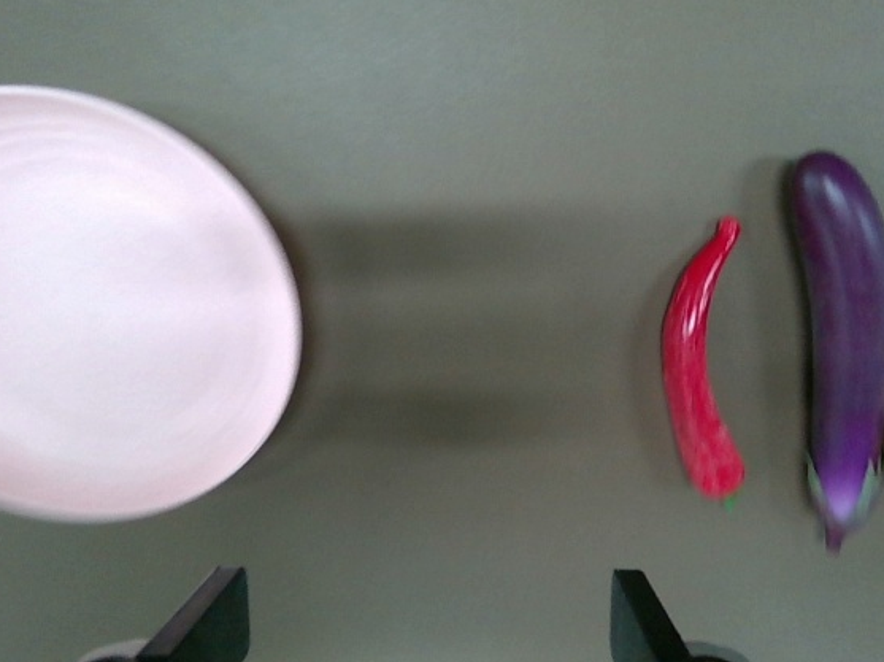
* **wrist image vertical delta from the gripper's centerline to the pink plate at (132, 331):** up by 6.0 centimeters
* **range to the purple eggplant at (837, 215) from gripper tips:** 26.5 centimeters
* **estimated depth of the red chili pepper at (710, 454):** 34.6 centimeters
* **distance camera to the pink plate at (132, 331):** 29.5 centimeters
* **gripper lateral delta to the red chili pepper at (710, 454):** right by 14.5 centimeters
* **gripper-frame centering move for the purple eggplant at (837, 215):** right by 19.0 centimeters, up by 11.6 centimeters
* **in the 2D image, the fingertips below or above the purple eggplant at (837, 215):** below
